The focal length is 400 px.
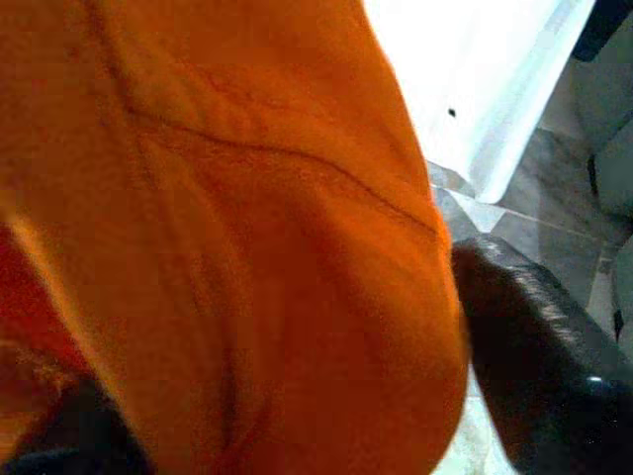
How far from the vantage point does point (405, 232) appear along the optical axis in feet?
0.23

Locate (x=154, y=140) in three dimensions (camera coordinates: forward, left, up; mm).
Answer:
(60, 24, 14)

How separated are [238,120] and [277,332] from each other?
0.126 feet

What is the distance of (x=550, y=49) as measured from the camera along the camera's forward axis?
56.8 cm

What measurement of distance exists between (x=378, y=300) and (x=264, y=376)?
23 millimetres

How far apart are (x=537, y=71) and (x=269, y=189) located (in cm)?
66.2

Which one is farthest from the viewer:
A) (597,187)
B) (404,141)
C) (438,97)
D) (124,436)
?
(597,187)

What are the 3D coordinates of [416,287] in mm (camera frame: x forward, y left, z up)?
(72, -18, -10)

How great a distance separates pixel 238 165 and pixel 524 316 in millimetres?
56

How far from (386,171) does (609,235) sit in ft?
3.42

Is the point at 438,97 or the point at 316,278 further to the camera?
the point at 438,97

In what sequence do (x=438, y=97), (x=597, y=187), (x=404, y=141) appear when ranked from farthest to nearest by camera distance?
(x=597, y=187) → (x=438, y=97) → (x=404, y=141)

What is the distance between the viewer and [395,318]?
69 millimetres

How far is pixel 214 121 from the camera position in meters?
0.07

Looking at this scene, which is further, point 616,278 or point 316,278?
point 616,278

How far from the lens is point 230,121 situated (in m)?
0.07

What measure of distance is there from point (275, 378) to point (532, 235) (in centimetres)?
96.9

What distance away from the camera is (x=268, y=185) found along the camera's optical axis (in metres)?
0.07

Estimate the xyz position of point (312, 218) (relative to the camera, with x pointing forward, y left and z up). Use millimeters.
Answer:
(71, 1, 3)

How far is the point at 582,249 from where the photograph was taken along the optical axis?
0.88 m

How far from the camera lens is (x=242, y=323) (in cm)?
6.4

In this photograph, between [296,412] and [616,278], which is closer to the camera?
[296,412]

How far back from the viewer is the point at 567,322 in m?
0.06
